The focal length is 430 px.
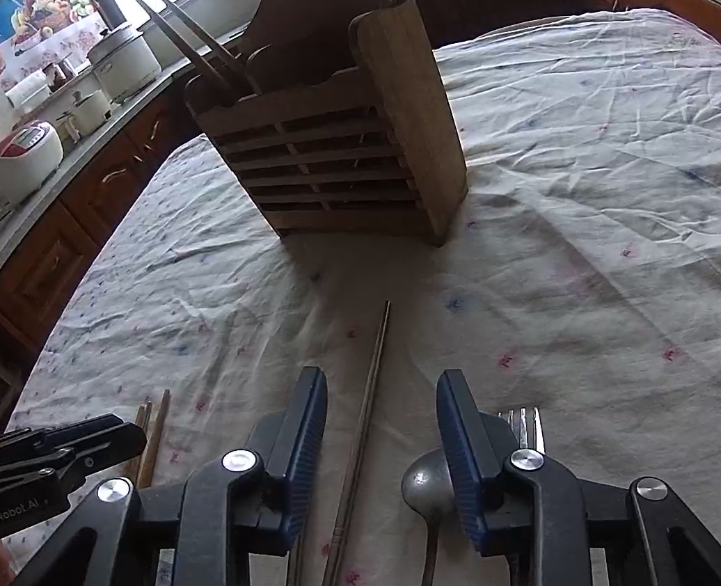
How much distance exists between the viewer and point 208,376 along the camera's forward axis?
261mm

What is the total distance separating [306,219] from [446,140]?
114 millimetres

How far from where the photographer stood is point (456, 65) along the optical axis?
423 millimetres

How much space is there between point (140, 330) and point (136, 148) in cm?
119.6

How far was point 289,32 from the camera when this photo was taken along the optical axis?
0.244 m

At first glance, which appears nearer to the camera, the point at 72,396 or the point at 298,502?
the point at 298,502

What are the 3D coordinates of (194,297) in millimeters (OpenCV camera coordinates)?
(-133, 5, 327)

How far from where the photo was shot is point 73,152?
3.950ft

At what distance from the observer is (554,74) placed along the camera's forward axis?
338 millimetres

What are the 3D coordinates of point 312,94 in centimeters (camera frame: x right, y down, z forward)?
(-2.5, -10.2, 20.4)

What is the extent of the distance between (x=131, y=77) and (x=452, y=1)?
4.265ft

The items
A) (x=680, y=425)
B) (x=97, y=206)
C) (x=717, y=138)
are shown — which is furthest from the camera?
(x=97, y=206)

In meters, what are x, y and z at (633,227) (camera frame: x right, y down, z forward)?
(0.149, -0.034, 0.199)

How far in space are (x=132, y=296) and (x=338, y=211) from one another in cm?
23.9

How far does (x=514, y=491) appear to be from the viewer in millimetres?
69

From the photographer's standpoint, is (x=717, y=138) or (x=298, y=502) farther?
(x=717, y=138)

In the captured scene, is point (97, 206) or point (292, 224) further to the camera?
point (97, 206)

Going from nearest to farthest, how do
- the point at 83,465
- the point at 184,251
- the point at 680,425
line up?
1. the point at 680,425
2. the point at 83,465
3. the point at 184,251

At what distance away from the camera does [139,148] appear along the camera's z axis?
49.52 inches

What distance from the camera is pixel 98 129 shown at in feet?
4.194

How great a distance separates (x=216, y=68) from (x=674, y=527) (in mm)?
329

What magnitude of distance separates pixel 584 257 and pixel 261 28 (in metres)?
0.254

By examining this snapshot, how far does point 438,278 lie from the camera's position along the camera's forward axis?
0.779 ft
